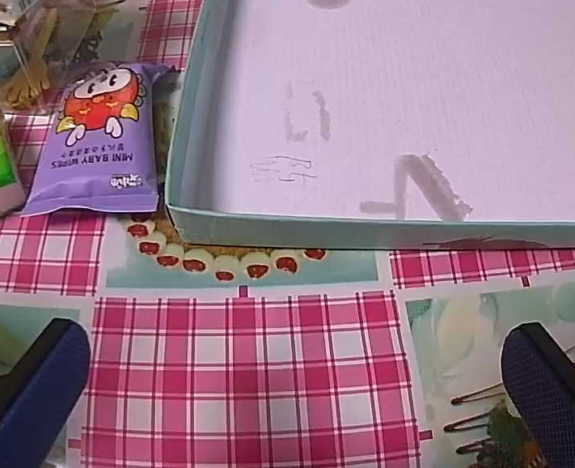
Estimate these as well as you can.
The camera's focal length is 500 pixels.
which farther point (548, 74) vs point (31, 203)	Point (548, 74).
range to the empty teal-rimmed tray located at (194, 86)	22.5 centimeters.
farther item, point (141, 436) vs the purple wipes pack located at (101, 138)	The purple wipes pack located at (101, 138).
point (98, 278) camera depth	19.9 centimeters.
